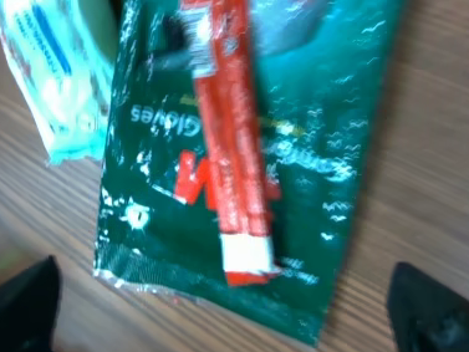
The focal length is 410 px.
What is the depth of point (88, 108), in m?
0.225
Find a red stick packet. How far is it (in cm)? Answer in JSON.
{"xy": [215, 15], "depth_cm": 18.6}
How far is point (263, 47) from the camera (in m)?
0.182
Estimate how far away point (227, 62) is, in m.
0.189
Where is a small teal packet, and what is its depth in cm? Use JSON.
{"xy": [51, 16], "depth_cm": 21.4}
